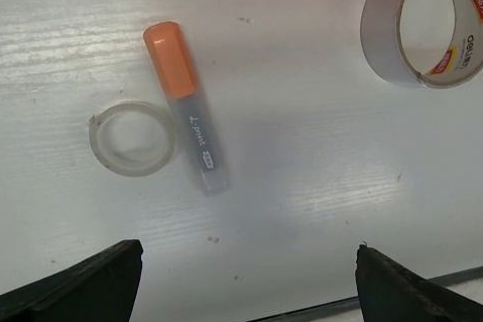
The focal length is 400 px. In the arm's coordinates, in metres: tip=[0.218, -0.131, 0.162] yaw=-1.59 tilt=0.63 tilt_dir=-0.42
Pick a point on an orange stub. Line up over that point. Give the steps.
Orange stub: pixel (166, 46)
Going straight down, the gripper lands at: (200, 171)
Offset right in the image ~ -0.018 m
Offset up in the image ~ 0.082 m
Image right, in the arm's axes = (cos(yaw), sin(yaw)) = (cos(-1.59), sin(-1.59)) = (-0.019, -1.000)
Image up, in the arm's axes = (-sin(yaw), cos(yaw)) = (1.000, -0.019)
Move = offset right * image right + offset up * image up = -0.018 * (-0.019, -1.000) + 0.082 * (1.000, -0.019) = (0.082, 0.016) m
Goal = tip + move = (0.218, -0.131) + (0.082, 0.016) = (0.300, -0.115) m
Length of the move = sqrt(0.082**2 + 0.016**2) = 0.084 m
Lined up already (within 0.02 m)? 0.084 >= 0.02, so no
